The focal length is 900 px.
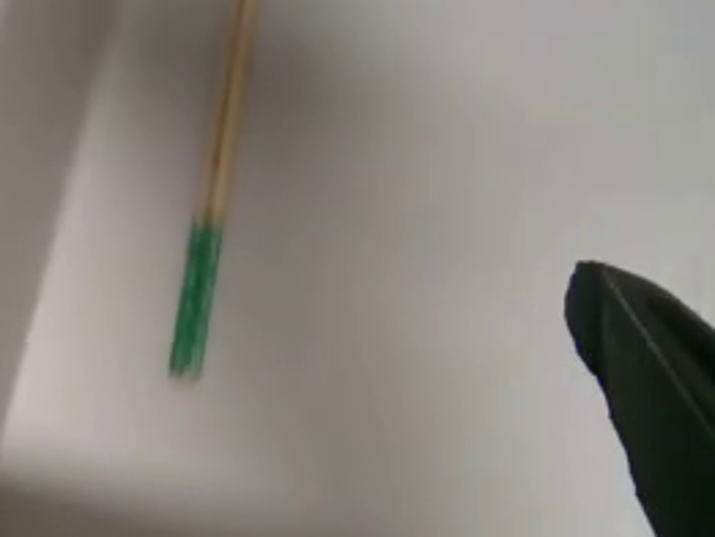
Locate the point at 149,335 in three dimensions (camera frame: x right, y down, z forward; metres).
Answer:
(-0.098, 0.031, 0.410)

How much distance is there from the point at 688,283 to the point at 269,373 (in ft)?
0.627

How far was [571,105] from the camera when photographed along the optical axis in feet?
1.457

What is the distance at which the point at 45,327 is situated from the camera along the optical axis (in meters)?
0.406

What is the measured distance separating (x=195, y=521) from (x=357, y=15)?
0.818ft

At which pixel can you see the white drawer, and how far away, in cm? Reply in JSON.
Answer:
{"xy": [20, 283], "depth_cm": 37.6}

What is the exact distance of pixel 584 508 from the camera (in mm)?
416

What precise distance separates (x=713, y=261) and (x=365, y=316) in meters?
0.157

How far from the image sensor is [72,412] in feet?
1.317

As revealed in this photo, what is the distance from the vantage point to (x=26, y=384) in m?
0.401

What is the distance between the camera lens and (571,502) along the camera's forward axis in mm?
416

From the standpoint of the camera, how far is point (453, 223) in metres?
0.432

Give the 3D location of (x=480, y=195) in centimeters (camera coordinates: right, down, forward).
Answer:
(5.4, -3.3, 43.6)

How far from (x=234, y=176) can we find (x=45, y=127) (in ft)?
0.318

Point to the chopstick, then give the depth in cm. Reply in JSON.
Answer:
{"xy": [226, 116], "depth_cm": 42.8}

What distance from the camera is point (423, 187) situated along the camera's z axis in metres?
0.433
